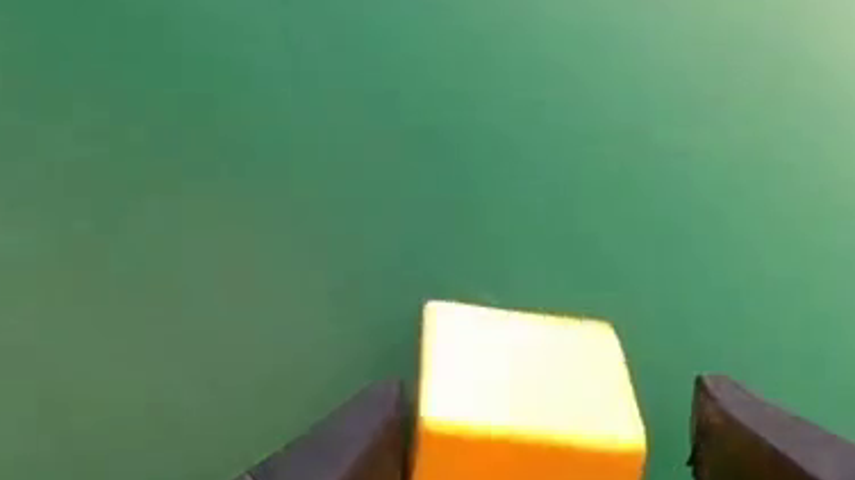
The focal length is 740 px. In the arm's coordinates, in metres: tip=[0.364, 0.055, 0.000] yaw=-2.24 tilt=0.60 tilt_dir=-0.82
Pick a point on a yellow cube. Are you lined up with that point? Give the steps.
Yellow cube: pixel (519, 440)
Spot straight below the gripper: (556, 406)
Gap right in the picture ≈ -0.008 m
Gap up in the picture ≈ -0.005 m
Picture right, in the arm's axes = (cos(yaw), sin(yaw)) = (cos(-2.24), sin(-2.24)) = (-0.620, -0.784)
Picture up, in the arm's axes = (-sin(yaw), cos(yaw)) = (0.784, -0.620)
Move = gap right × picture right + gap up × picture up = -0.008 × (-0.620, -0.784) + (-0.005) × (0.784, -0.620) = (0.001, 0.009) m
Target = tip + move = (0.364, 0.055) + (0.001, 0.009) = (0.365, 0.064) m
Distance to move = √(0.001² + 0.009²) = 0.009 m
Lined up (within 0.02 m)? 0.009 < 0.02, so yes
